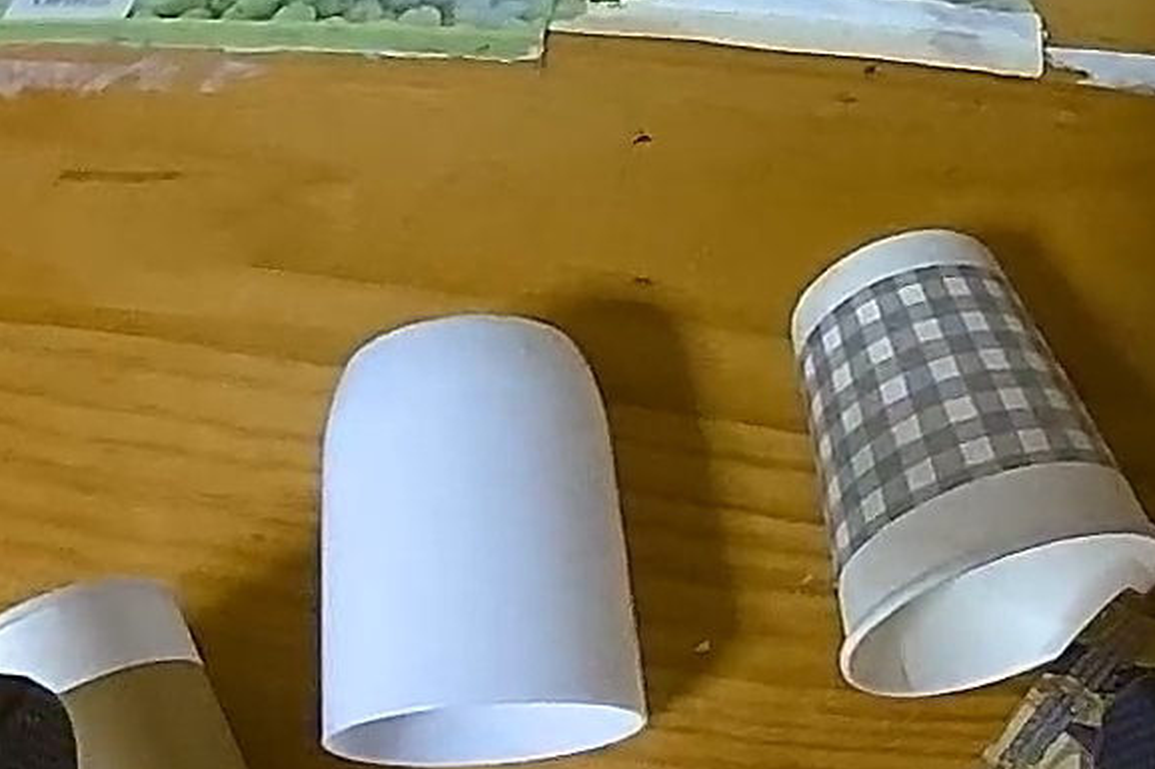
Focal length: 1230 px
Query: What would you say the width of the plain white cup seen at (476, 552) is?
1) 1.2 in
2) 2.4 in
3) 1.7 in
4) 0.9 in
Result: 2
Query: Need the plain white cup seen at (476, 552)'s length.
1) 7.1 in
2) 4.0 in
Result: 2
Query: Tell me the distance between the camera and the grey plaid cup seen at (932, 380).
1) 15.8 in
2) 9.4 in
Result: 2
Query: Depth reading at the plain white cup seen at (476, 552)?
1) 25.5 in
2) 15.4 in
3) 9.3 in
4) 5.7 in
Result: 3
